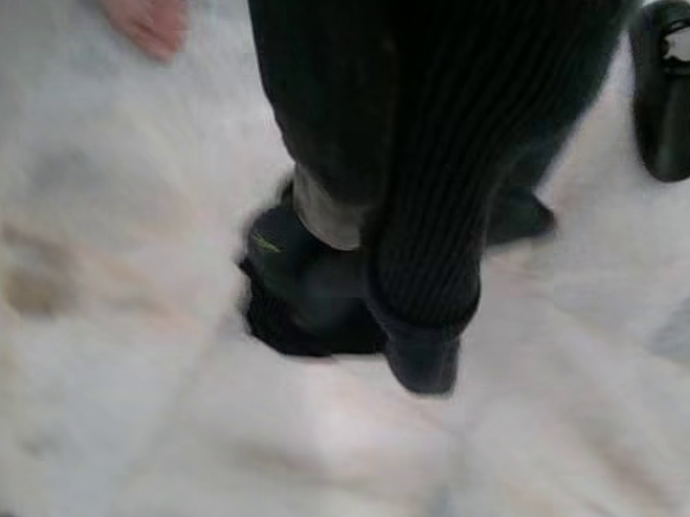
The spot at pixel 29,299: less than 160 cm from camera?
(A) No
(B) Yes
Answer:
(B) Yes
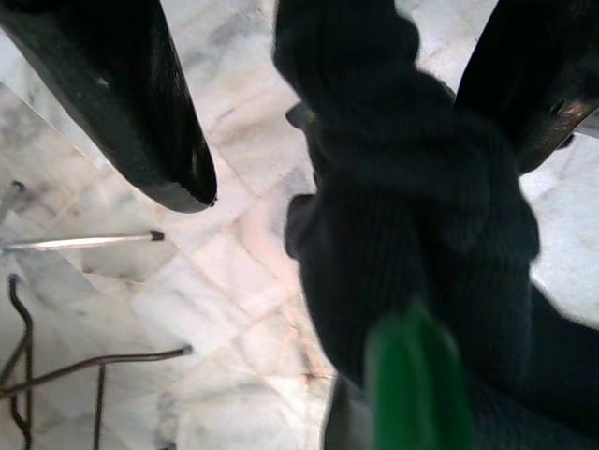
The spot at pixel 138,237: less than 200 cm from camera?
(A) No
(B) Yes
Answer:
(B) Yes
